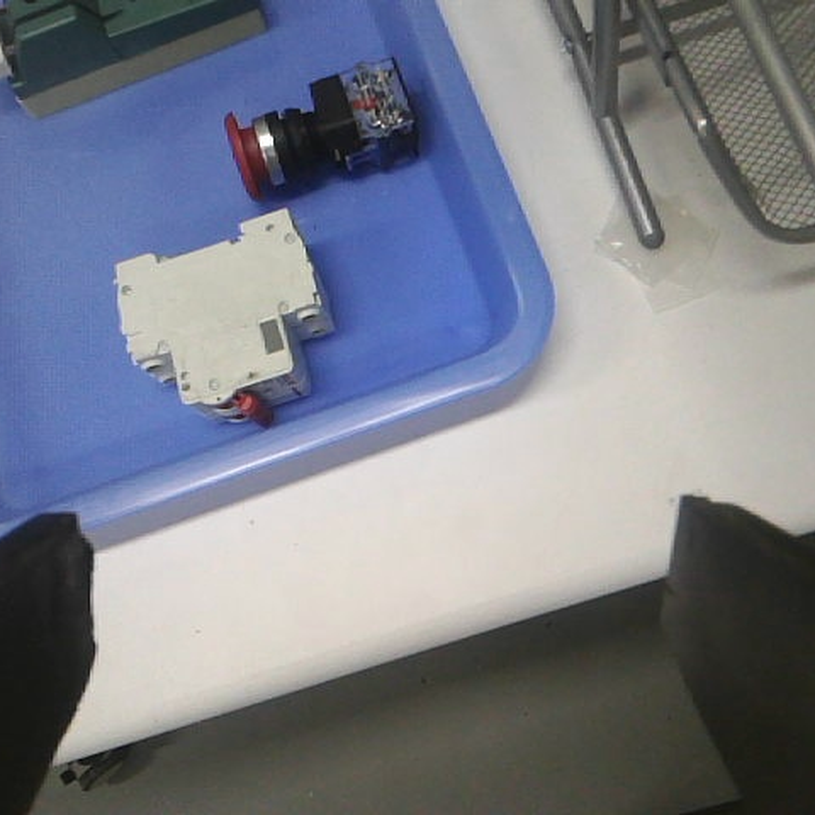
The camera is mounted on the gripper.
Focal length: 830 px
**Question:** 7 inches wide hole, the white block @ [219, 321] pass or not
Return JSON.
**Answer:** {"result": true}

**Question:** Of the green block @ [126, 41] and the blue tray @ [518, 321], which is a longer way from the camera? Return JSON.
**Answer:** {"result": "green block"}

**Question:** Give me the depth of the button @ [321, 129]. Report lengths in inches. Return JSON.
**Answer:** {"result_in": 13.4}

